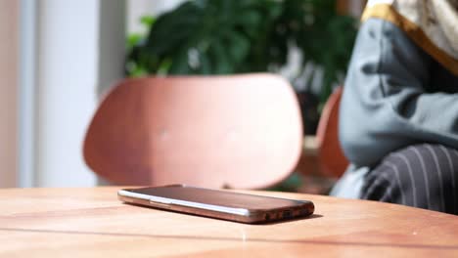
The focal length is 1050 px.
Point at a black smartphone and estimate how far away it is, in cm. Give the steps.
Pixel: (217, 202)
Edge pixels: (117, 193), (311, 212)
Span in pixels = sqrt((311 - 117)^2 + (212 - 193)^2) = 195 px
Physical span: about 14.5 cm
Distance from the camera = focal length * physical span / span in pixels = 1050 * 14.5 / 195 = 78.1 cm
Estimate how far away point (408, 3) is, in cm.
114.6
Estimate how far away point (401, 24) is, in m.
1.148
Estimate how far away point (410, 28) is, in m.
1.147
